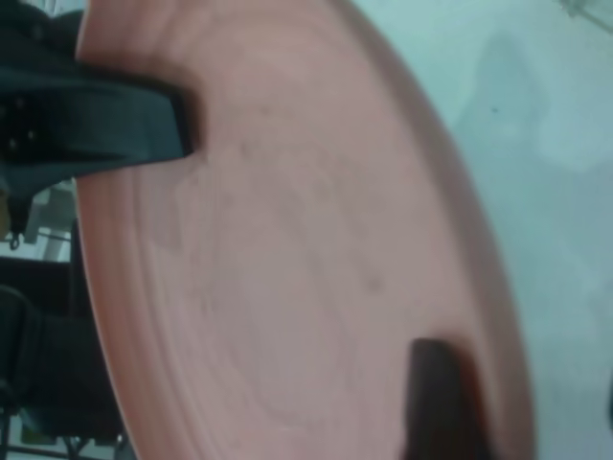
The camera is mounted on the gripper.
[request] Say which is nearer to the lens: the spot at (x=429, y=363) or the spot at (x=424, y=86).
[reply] The spot at (x=429, y=363).
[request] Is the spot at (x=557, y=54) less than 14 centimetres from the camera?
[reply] No.
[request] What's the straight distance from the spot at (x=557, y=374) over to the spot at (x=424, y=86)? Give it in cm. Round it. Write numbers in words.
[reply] Twenty-three centimetres.
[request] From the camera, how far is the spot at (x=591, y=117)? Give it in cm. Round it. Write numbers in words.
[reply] Thirty centimetres.
